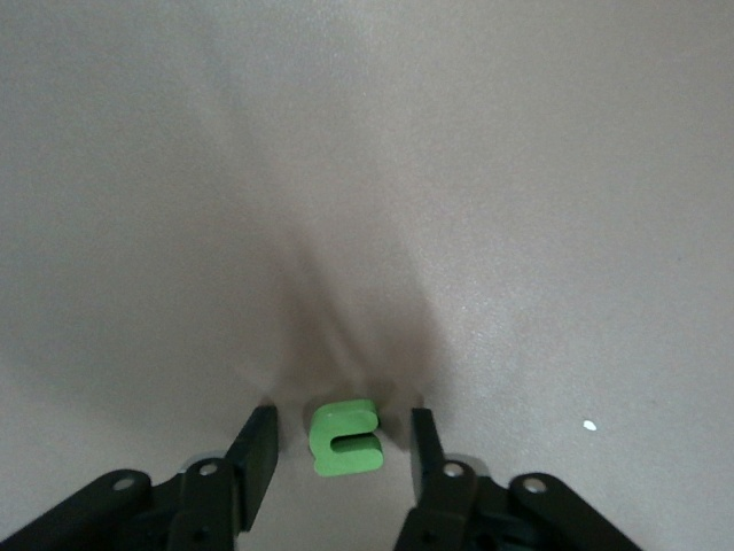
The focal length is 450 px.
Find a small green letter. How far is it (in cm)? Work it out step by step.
Pixel: (345, 447)
Edges: (340, 402), (349, 473)
Span in pixels = sqrt((349 - 340)**2 + (473 - 402)**2) = 72 px
Physical span ~ 2.4 cm
Depth = focal length * physical span / span in pixels = 450 * 2.4 / 72 = 15.0 cm
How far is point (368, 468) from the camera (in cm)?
14.8
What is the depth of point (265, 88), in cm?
13.0
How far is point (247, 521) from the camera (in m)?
0.12
